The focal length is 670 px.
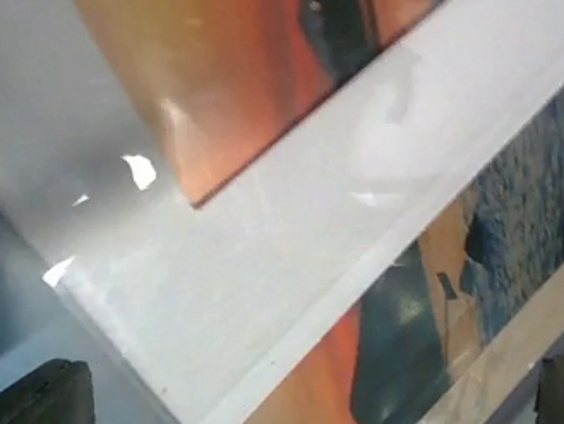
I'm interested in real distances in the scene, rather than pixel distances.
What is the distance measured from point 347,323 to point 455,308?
45 mm

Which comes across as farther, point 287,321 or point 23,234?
point 287,321

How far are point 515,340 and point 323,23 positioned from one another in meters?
0.150

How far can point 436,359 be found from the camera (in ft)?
0.626

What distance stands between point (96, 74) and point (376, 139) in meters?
0.066

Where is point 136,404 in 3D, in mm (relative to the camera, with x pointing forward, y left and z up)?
(128, 27, -35)

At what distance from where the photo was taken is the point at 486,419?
24.0 centimetres

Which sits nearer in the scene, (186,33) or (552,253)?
(186,33)

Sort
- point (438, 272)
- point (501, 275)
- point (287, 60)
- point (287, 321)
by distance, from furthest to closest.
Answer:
1. point (501, 275)
2. point (438, 272)
3. point (287, 321)
4. point (287, 60)

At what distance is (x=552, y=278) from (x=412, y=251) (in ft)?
0.301

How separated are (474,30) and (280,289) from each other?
7.6 cm

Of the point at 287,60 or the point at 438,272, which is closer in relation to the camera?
the point at 287,60

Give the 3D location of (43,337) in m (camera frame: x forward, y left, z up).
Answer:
(0.111, 0.038, -0.020)

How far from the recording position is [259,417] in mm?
151

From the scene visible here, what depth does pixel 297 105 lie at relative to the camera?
0.129 metres

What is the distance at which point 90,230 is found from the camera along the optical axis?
110mm

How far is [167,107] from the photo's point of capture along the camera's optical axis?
0.364 feet

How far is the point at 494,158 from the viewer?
7.03 inches

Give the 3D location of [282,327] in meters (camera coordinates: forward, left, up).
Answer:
(0.146, 0.000, -0.024)

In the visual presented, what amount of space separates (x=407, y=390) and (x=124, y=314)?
0.096 meters

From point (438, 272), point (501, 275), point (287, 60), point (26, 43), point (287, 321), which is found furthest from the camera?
point (501, 275)

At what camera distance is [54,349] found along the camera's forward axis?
113 millimetres

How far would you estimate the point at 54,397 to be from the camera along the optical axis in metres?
0.085
